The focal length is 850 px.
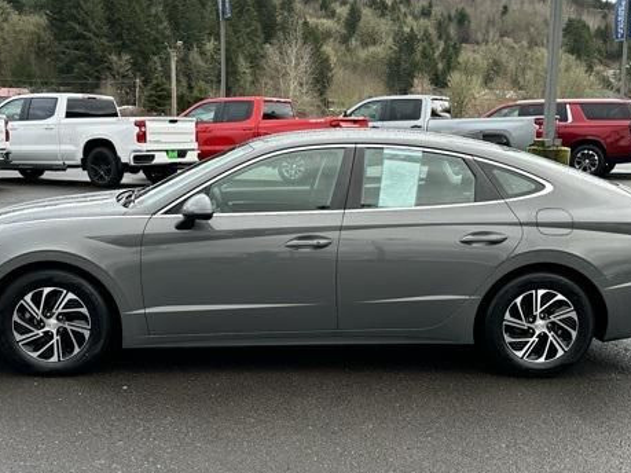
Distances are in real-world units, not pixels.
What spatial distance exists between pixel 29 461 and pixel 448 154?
3020 mm

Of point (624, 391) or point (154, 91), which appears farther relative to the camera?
point (154, 91)

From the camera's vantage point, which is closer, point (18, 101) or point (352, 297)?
point (352, 297)

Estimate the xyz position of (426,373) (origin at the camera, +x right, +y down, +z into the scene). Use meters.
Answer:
(0.70, 0.86, 5.35)

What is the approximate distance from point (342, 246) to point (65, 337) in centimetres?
176

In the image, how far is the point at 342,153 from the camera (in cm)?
526

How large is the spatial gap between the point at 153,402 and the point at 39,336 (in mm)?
876

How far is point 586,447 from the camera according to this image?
4.20 m

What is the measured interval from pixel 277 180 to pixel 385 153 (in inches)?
27.5

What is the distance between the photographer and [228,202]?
5132mm

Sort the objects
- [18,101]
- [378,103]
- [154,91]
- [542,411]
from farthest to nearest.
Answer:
[154,91] → [378,103] → [18,101] → [542,411]

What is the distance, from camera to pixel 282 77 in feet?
245

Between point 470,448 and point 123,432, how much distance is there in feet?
5.73

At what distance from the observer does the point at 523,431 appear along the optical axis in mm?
4396

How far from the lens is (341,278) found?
5.03 m

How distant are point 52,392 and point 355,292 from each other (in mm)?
1853

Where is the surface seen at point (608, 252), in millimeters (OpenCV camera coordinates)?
(1769, 96, 5158)

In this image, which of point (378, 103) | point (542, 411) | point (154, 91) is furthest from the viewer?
point (154, 91)

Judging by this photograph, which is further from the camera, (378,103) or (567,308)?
(378,103)

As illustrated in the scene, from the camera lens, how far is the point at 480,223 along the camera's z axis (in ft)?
16.8

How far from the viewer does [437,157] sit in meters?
5.31

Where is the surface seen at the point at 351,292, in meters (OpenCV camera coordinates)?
(0.21, 0.33, 5.04)

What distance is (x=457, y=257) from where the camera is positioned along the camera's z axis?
16.7 feet
